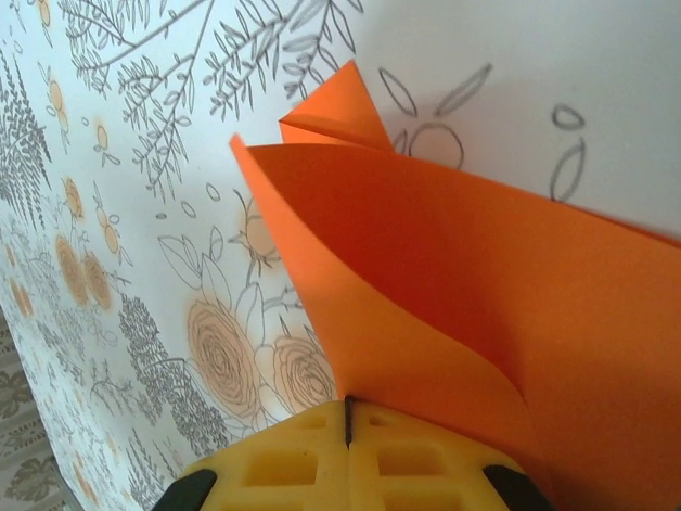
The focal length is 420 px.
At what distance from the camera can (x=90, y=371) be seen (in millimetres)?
266

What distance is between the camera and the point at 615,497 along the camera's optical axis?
60 millimetres

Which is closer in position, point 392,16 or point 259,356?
point 392,16

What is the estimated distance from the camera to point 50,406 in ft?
1.442

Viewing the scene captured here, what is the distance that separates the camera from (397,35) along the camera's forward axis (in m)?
0.062

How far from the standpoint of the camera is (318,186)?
7.5 cm

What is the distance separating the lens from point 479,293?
6.2cm

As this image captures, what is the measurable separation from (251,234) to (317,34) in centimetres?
4.8

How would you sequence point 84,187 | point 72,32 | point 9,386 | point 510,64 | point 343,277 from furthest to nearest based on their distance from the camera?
1. point 9,386
2. point 84,187
3. point 72,32
4. point 343,277
5. point 510,64

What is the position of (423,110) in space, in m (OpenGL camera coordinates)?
(0.012, 0.022, -0.063)

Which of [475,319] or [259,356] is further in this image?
[259,356]

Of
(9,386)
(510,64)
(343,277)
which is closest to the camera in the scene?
(510,64)

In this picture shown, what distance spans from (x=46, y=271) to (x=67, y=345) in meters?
0.055

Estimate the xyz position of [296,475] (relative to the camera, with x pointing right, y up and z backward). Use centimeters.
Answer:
(-0.7, -3.6, -6.9)

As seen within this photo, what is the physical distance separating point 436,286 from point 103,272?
0.571 ft

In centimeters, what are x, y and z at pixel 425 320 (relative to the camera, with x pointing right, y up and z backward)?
(1.4, -1.1, -6.9)

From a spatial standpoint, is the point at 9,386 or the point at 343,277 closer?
the point at 343,277

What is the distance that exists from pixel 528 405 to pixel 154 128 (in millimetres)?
116

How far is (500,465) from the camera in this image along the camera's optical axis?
0.062 meters

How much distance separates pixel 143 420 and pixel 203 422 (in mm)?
76

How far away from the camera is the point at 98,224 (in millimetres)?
177

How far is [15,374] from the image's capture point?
23.00 inches

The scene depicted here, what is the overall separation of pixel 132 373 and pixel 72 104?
0.402ft
